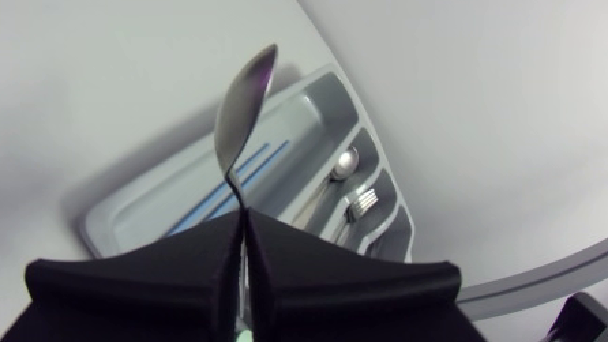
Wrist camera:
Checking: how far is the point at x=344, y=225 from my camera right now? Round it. That's 41 cm.
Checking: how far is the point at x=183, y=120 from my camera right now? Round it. That's 25 cm.
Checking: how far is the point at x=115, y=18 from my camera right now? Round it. That's 21 cm.
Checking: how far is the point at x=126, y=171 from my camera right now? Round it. That's 20 cm.
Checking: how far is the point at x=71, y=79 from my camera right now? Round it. That's 17 cm.
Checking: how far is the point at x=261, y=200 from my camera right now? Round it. That's 29 cm.
